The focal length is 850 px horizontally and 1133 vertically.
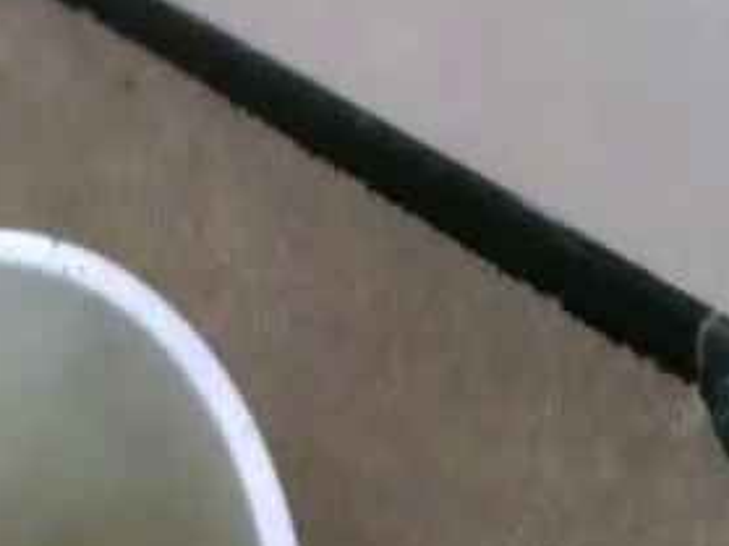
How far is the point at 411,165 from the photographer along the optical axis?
604 millimetres

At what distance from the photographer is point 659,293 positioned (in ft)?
1.763

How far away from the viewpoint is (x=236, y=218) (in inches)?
25.37

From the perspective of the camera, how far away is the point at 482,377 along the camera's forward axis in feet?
1.883

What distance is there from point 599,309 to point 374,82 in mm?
182

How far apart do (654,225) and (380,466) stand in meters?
0.193

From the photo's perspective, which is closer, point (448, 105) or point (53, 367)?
point (53, 367)

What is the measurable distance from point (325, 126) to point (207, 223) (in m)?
0.104

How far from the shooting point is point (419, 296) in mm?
607

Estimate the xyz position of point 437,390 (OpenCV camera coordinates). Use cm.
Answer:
(4.6, 5.9, 57.2)

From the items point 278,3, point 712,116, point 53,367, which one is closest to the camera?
point 53,367

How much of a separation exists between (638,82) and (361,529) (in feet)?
0.812

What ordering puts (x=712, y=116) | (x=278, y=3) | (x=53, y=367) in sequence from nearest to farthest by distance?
(x=53, y=367)
(x=712, y=116)
(x=278, y=3)

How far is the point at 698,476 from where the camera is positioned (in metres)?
0.542

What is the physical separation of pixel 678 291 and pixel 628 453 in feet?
0.260

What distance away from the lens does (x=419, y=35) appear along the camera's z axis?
0.534m

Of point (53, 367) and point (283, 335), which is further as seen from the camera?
point (283, 335)

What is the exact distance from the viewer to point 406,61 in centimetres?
55.4

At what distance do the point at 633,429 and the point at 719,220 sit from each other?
116mm

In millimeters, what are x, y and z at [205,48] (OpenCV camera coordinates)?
(-127, -133, 665)

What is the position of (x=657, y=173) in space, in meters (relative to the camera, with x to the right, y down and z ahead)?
(0.156, -0.040, 0.495)

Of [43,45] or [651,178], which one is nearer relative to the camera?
[651,178]

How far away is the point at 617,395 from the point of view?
22.25 inches
